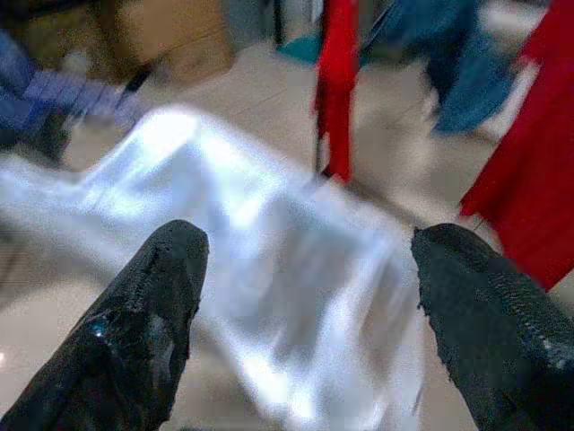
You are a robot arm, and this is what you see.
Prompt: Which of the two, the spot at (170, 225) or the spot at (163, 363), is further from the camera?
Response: the spot at (170, 225)

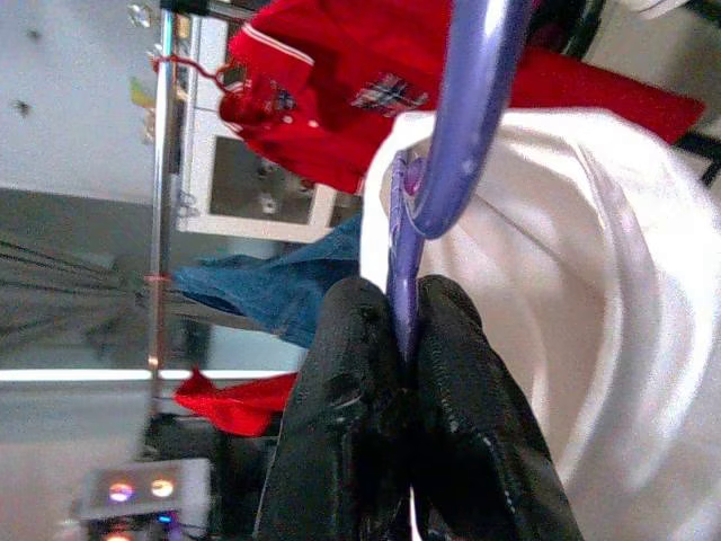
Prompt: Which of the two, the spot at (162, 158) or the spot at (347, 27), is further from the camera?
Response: the spot at (162, 158)

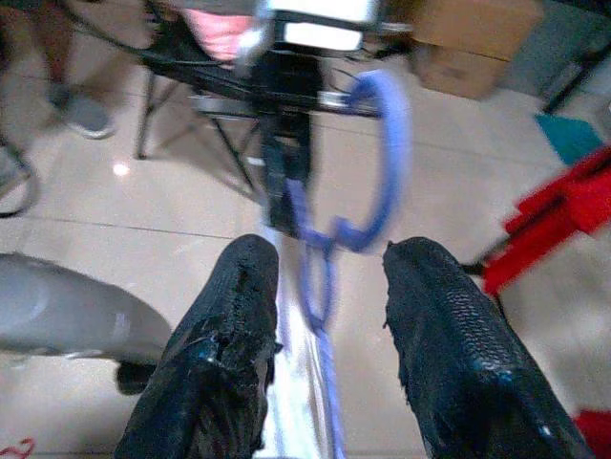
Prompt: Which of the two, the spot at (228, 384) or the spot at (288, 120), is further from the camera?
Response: the spot at (288, 120)

